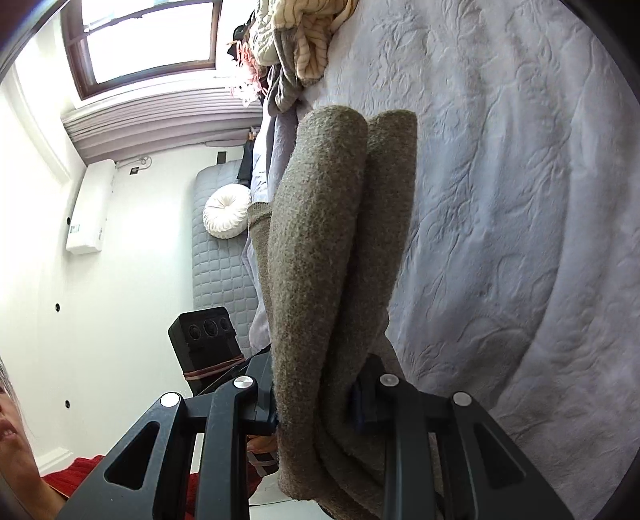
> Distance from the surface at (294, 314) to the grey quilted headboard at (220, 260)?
1.33m.
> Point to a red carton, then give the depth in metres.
Not in frame.
